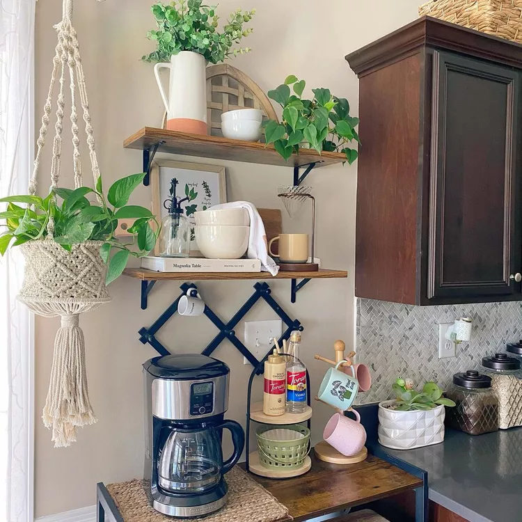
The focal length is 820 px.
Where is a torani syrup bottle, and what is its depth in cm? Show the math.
Location: (295, 378)
Endpoints: (294, 330), (296, 413)
Span in pixels = √((296 - 294)² + (413 - 330)²) = 83 px
True span ≈ 21.8 cm
Distance from the camera = focal length · true span / span in pixels = 820 · 21.8 / 83 = 215.4 cm
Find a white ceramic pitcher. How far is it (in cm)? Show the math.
Location: (185, 92)
Endpoints: (182, 51), (188, 131)
Span in pixels = √((188 - 182)² + (131 - 51)²) = 80 px
True span ≈ 19.6 cm
Distance from the camera = focal length · true span / span in pixels = 820 · 19.6 / 80 = 200.9 cm
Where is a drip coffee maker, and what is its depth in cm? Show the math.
Location: (188, 435)
Endpoints: (186, 356), (189, 517)
Span in pixels = √((189 - 186)² + (517 - 356)²) = 161 px
True span ≈ 37.3 cm
Distance from the camera = focal length · true span / span in pixels = 820 · 37.3 / 161 = 190.0 cm
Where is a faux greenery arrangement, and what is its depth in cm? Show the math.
Location: (311, 121)
Endpoints: (269, 97), (358, 137)
Span in pixels = √((358 - 269)² + (137 - 97)²) = 98 px
True span ≈ 25.0 cm
Distance from the camera = focal length · true span / span in pixels = 820 · 25.0 / 98 = 209.2 cm
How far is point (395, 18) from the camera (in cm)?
251.4
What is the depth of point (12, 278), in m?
1.902
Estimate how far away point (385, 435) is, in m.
2.281
